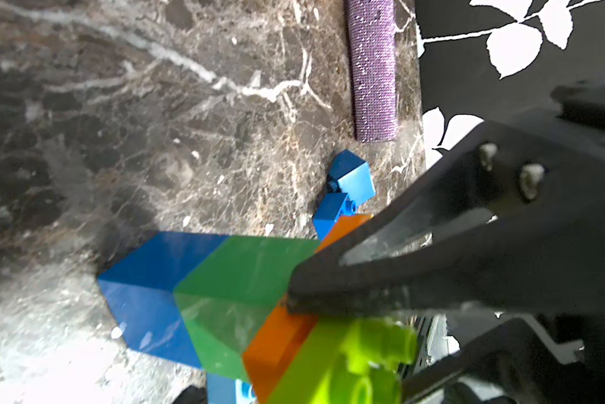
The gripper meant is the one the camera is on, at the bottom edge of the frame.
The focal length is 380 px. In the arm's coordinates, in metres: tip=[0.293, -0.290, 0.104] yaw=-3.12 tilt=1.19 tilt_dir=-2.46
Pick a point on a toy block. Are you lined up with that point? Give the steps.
Toy block: pixel (239, 277)
Spot straight below the gripper: (319, 398)
Gap right in the image ~ 0.006 m, ignoring height (the point only appears left of the landing spot because of the viewpoint)
Gap up in the image ~ 0.027 m
Image right, in the arm's axes = (cos(yaw), sin(yaw)) = (cos(-3.12), sin(-3.12)) = (-1.000, -0.022)
Image up, in the arm's axes = (-sin(yaw), cos(yaw)) = (0.022, -1.000)
Move = gap right * image right + gap up * image up = 0.006 * (-1.000, -0.022) + 0.027 * (0.022, -1.000) = (-0.005, -0.027) m
Target = tip + move = (0.293, -0.290) + (-0.005, -0.027) = (0.288, -0.317) m
Length of the move = sqrt((-0.005)**2 + (-0.027)**2) = 0.027 m
Lined up (within 0.02 m)? 0.027 >= 0.02, so no
